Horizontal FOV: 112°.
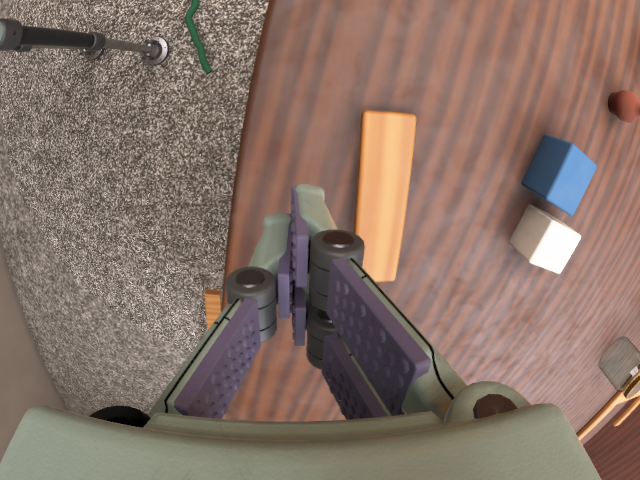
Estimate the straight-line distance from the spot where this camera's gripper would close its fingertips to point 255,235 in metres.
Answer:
0.171

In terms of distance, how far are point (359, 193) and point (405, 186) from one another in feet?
0.131

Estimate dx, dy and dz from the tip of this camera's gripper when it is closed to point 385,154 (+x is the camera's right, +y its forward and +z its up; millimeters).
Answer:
(64, 124, 73)

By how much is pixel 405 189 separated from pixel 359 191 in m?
0.040

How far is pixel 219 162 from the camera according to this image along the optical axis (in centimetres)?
102.3

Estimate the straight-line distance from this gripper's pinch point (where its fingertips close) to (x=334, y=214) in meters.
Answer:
0.164

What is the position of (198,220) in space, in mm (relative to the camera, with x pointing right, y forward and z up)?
(-435, 1113, 70)

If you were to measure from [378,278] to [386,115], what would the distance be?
5.97 inches

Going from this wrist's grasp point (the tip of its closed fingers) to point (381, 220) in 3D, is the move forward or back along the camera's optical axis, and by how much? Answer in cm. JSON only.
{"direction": "forward", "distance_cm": 15.1}

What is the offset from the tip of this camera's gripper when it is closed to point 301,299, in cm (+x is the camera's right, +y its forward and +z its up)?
(0.5, -2.2, -1.6)

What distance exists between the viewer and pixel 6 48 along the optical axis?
0.874ft

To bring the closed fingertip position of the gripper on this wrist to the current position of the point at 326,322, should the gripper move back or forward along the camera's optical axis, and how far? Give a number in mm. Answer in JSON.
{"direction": "back", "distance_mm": 33}

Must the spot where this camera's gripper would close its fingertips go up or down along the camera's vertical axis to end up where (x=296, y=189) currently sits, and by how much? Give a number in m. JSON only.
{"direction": "up", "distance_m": 0.023}

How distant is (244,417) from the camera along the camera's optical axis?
430 mm

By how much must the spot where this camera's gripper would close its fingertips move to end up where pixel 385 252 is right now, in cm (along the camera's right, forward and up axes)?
(7.1, 16.6, -0.8)

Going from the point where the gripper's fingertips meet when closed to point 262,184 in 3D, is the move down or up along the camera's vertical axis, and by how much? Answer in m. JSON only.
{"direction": "up", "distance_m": 0.051}

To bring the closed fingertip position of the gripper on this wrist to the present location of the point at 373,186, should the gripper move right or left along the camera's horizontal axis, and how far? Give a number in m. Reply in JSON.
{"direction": "right", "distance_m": 0.055}

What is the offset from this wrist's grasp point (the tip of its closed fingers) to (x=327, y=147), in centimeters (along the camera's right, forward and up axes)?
(1.7, 13.1, 8.0)

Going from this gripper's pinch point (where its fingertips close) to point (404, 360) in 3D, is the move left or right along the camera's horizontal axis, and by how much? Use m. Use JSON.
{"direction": "right", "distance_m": 0.026}

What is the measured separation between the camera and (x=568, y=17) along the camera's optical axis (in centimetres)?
20.3
